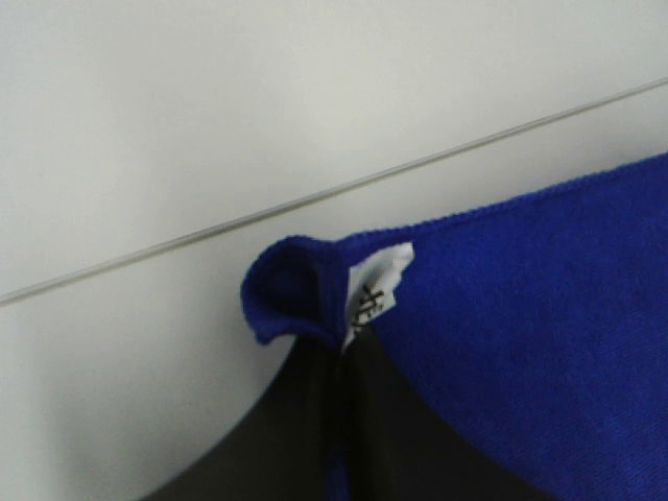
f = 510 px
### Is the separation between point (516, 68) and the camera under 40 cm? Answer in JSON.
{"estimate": true}

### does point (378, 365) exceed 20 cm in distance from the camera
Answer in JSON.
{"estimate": false}

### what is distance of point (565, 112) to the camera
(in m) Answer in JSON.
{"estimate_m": 0.260}

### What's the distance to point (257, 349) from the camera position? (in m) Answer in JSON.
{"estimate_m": 0.198}

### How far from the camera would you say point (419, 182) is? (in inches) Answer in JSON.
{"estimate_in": 9.3}

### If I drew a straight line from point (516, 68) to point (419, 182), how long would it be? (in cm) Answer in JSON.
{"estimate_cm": 8.8}

